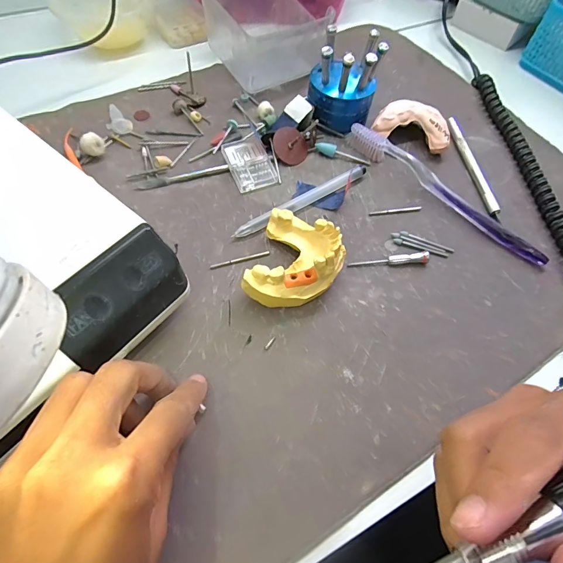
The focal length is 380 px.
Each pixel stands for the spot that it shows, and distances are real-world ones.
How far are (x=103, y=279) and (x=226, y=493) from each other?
0.423ft

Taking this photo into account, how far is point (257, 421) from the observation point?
0.22 m

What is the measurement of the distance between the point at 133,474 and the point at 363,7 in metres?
0.60

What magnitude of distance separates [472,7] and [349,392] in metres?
0.48

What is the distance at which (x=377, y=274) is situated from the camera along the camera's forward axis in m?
0.28

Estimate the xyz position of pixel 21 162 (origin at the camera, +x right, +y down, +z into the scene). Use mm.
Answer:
(-149, -68, 219)

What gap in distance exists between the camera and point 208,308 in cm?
25.5

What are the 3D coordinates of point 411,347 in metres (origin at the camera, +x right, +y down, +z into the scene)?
(0.086, 0.043, 0.251)

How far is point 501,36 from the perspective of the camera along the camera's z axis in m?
0.44

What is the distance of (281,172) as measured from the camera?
32.5cm

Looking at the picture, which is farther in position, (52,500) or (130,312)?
(130,312)

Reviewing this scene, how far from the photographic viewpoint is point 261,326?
0.822ft

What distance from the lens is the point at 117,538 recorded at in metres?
0.14

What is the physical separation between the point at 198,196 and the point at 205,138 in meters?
0.07

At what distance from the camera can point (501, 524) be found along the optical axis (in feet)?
0.37

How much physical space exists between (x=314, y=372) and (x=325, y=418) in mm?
28

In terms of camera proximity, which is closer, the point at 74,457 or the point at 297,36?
the point at 74,457

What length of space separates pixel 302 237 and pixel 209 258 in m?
0.07

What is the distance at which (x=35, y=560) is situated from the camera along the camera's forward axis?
12.6 cm

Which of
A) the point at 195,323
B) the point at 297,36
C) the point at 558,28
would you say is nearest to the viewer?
the point at 195,323

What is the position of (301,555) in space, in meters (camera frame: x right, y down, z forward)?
(0.010, 0.137, 0.191)

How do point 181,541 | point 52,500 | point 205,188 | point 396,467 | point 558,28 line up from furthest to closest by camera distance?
point 558,28 > point 205,188 > point 396,467 > point 181,541 > point 52,500

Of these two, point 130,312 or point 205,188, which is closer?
point 130,312
